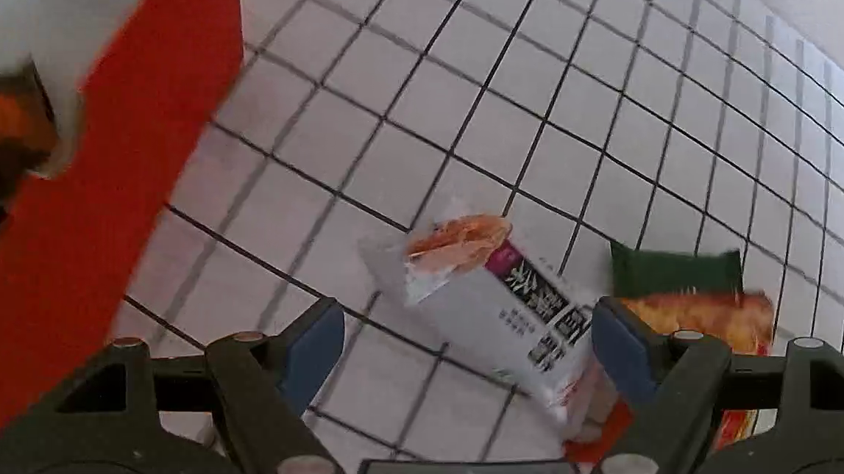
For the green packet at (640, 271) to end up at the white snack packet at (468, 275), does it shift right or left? left
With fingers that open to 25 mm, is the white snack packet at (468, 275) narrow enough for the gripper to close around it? No.
